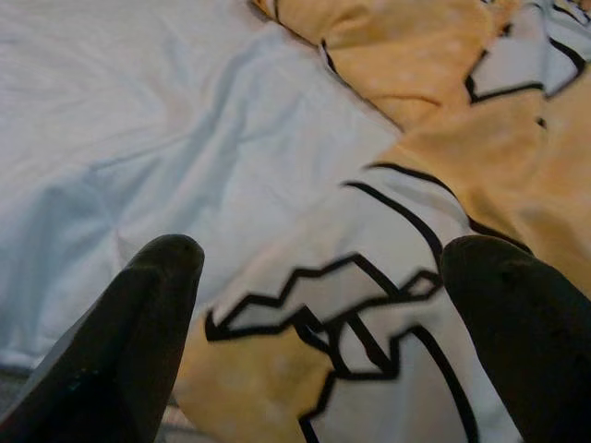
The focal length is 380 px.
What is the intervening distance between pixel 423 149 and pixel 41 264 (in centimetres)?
23.2

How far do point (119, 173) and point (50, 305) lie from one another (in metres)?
0.09

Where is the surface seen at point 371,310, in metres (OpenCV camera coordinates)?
(0.036, 0.043, 0.178)

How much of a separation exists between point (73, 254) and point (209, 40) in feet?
0.89

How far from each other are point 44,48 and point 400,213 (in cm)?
37.6

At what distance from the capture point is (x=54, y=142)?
0.846 feet

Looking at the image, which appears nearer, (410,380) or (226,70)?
(410,380)

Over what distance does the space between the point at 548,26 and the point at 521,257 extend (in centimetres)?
28.2

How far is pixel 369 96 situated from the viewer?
0.970ft

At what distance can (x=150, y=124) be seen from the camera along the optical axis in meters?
0.28

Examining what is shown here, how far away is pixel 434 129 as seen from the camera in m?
0.23

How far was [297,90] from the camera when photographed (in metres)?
0.32

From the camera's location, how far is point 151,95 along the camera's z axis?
0.997ft

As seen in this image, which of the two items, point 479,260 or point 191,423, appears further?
point 191,423

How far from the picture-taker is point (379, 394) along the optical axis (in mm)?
171

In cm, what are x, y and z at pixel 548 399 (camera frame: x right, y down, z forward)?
(4.5, 3.1, 6.6)

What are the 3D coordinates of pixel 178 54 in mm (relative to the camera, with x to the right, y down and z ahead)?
(-113, -160, 363)

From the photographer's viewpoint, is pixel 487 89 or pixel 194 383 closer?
pixel 194 383

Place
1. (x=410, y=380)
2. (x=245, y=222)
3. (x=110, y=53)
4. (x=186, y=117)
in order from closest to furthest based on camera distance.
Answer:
(x=410, y=380)
(x=245, y=222)
(x=186, y=117)
(x=110, y=53)

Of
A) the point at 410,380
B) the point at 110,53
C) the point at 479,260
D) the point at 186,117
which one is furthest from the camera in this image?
the point at 110,53

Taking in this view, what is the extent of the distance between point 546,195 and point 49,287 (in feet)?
0.89

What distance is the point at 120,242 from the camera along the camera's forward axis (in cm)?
21.8

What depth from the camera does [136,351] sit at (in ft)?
0.20
